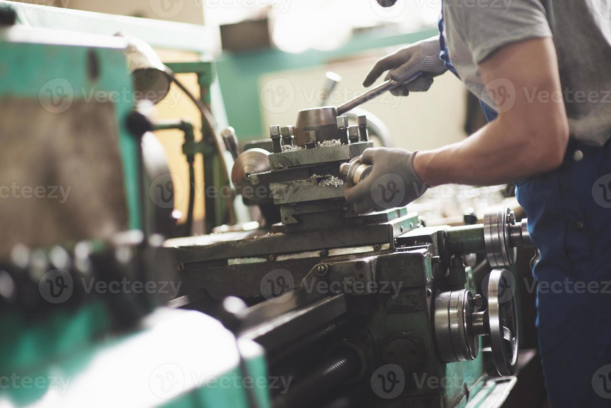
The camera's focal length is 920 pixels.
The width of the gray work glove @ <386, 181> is 0.3ft.
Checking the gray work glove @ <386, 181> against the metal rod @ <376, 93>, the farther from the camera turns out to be the metal rod.
